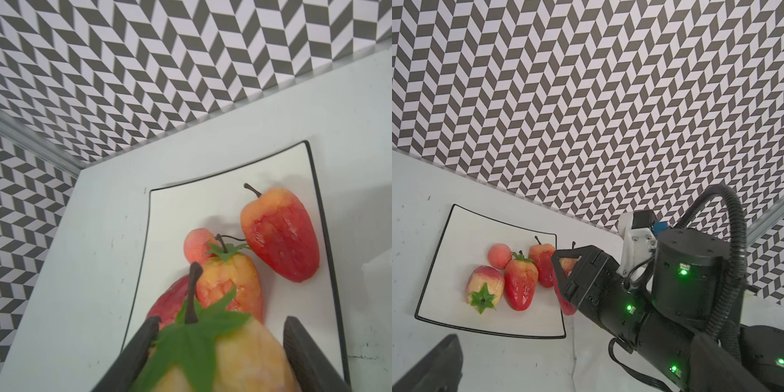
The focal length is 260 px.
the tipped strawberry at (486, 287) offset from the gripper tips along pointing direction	23.7 centimetres.
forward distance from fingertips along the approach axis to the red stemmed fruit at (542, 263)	31.8 centimetres.
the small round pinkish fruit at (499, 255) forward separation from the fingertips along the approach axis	31.8 centimetres.
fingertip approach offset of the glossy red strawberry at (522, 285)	25.9 centimetres.
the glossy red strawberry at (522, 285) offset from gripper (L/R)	Left 7.2 centimetres.
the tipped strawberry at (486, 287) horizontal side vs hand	Left.
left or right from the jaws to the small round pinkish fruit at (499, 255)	Left.
